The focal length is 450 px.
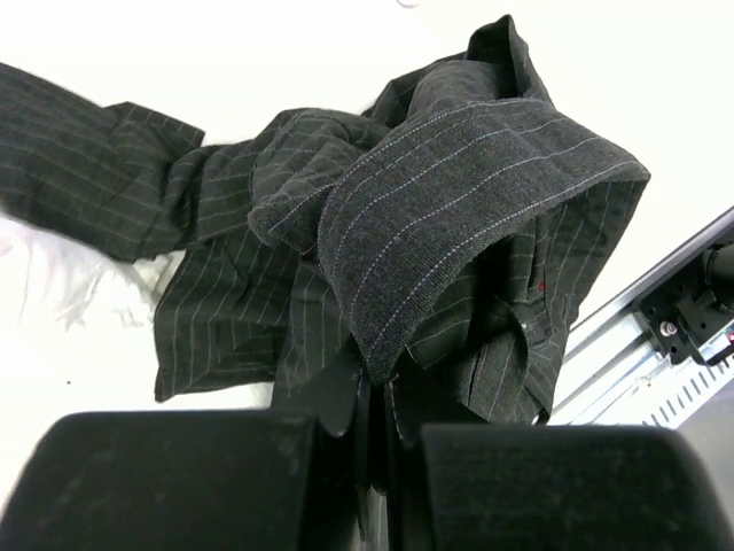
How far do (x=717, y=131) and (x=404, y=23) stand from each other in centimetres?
33.0

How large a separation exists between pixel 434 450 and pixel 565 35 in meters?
0.476

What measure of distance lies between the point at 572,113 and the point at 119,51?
37.7 cm

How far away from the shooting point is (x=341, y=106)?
0.359 metres

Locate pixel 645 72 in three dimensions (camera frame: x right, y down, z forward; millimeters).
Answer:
(262, -195, 426)

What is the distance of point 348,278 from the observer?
109 millimetres

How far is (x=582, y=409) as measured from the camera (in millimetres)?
385

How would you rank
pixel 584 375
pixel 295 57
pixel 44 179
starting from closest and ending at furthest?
pixel 44 179
pixel 295 57
pixel 584 375

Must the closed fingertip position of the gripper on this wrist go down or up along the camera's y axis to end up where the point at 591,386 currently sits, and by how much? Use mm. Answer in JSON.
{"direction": "down", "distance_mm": 77}

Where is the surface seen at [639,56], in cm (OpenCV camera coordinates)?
(25.6, -21.1, 42.6)

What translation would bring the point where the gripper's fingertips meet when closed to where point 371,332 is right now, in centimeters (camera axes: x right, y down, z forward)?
(-0.1, -0.7, -4.8)

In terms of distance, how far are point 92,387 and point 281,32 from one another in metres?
0.299

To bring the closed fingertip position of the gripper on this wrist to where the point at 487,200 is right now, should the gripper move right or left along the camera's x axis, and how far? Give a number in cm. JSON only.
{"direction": "right", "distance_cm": 2.6}

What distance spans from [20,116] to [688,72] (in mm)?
554

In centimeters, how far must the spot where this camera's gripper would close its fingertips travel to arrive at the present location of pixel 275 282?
18.0

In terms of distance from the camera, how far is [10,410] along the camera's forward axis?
29.3 cm

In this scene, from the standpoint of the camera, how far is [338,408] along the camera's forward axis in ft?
0.263

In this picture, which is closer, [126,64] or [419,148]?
[419,148]

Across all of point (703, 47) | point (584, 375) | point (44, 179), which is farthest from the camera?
point (703, 47)

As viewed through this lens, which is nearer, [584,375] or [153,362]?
[153,362]

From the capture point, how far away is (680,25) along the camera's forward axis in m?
0.440

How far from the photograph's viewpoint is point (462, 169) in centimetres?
10.8

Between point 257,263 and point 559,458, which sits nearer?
point 559,458

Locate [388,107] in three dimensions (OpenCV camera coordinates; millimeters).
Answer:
(11, -124, 328)

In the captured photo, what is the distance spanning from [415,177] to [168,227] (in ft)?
0.740

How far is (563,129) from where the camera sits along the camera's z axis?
120 mm

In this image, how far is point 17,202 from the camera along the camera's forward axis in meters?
0.235
